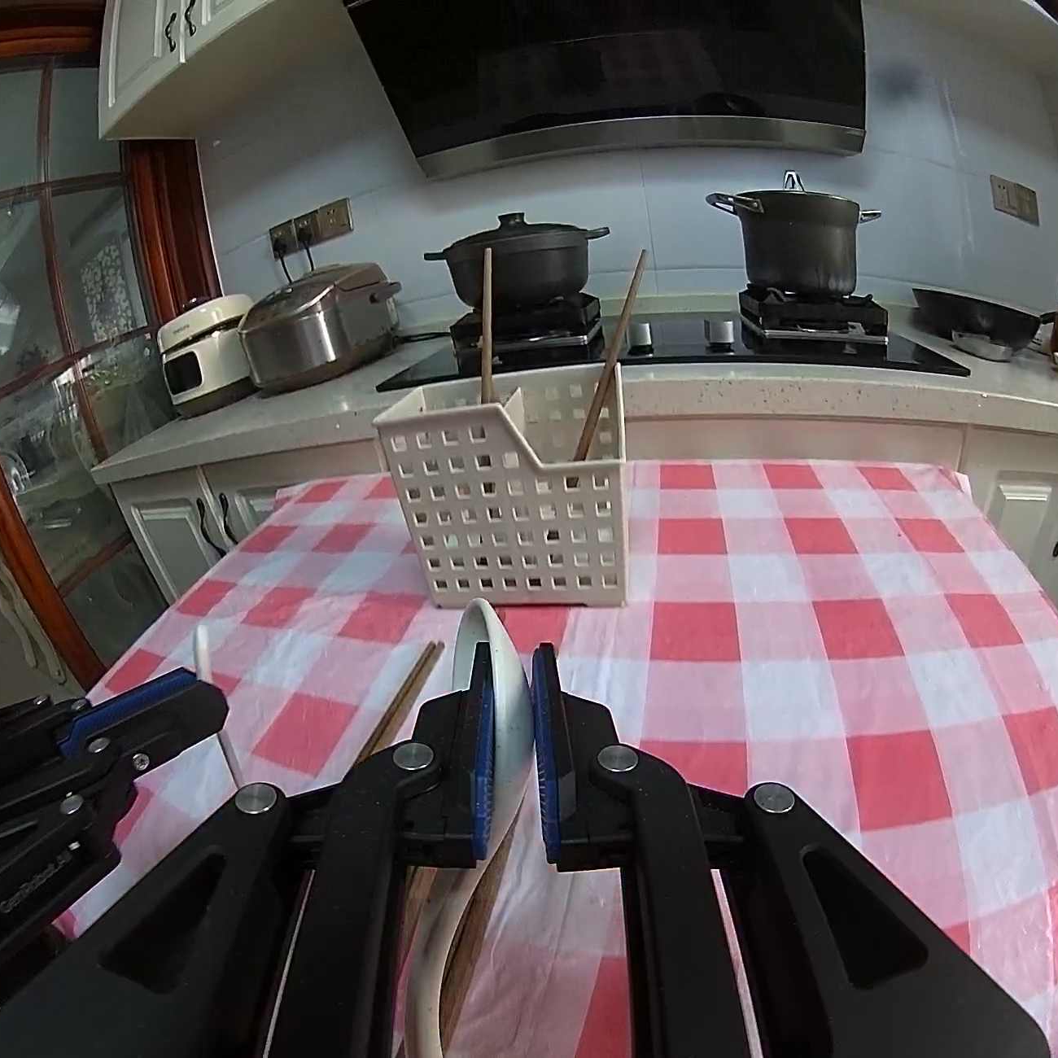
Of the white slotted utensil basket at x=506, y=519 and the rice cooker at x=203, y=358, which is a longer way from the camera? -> Farther: the rice cooker
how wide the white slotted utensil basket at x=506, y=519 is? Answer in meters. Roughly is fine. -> Approximately 0.14 meters.
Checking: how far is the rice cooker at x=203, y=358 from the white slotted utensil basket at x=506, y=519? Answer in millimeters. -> The distance is about 938 millimeters.
